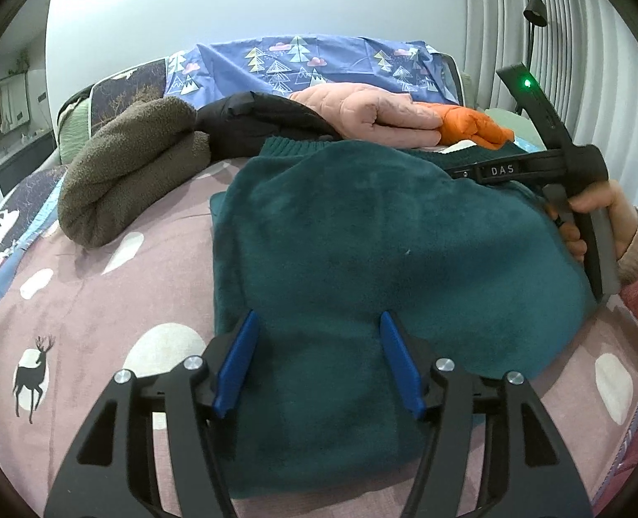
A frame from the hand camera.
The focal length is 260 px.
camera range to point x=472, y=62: 108.1 centimeters
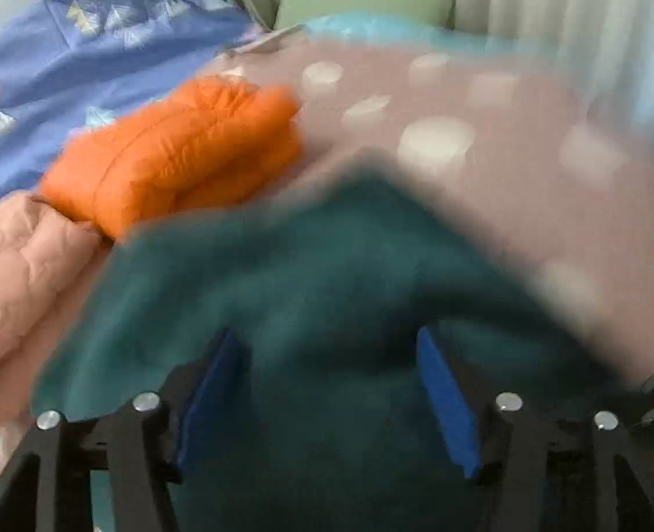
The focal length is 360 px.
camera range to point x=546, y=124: 36.7 centimeters
